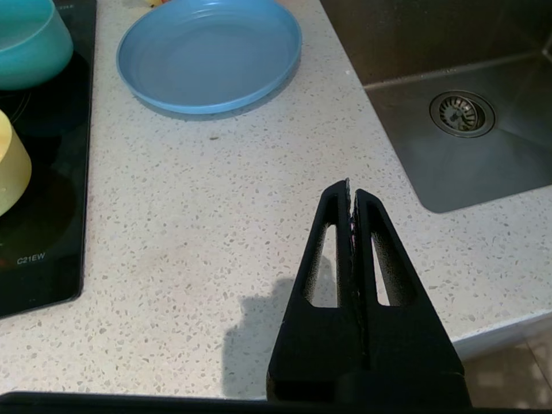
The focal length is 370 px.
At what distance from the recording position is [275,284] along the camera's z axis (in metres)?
0.296

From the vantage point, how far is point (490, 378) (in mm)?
984

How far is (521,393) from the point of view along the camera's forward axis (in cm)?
95.5

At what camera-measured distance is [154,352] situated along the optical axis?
0.279m

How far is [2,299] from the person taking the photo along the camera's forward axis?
310 millimetres

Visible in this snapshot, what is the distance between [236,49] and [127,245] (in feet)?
0.849

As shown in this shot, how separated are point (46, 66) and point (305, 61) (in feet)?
0.901

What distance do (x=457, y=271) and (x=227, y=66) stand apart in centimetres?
32.4

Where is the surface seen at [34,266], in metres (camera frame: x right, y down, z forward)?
(-0.194, 0.048, 0.323)

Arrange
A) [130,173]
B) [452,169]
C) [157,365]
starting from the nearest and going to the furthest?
[157,365], [130,173], [452,169]

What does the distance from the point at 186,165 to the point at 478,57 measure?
633 millimetres

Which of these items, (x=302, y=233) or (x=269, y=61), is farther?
(x=269, y=61)

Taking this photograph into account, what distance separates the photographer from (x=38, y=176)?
14.67 inches

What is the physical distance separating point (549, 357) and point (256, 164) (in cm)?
113.3

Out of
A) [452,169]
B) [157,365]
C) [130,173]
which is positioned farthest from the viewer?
[452,169]

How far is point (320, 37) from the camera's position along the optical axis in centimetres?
45.8

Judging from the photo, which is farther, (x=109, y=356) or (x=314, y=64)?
(x=314, y=64)

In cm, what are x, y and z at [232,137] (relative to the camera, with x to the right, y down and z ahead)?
(-4.2, -6.9, 38.0)

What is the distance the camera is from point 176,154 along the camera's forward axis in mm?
374

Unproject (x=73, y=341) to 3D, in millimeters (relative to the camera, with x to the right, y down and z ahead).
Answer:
(-147, 99, 290)

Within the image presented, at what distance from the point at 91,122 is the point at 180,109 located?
3.84 inches

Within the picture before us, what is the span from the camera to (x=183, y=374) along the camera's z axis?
0.882ft

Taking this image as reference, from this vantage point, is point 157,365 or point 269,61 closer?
point 157,365
